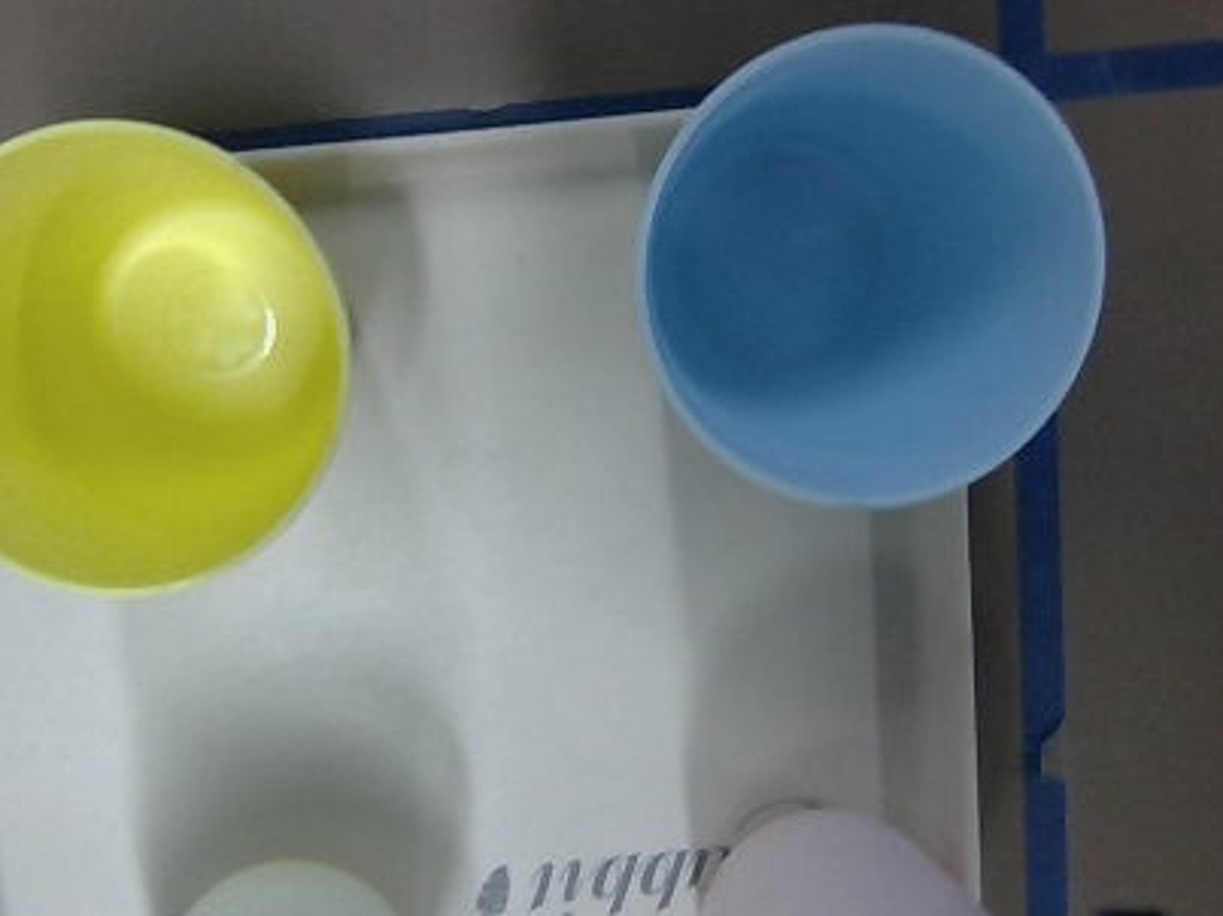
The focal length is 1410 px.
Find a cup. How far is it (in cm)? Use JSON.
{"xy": [872, 241], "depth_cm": 30.7}
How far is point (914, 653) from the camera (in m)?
0.324
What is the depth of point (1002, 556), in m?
0.325
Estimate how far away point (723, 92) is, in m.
0.227
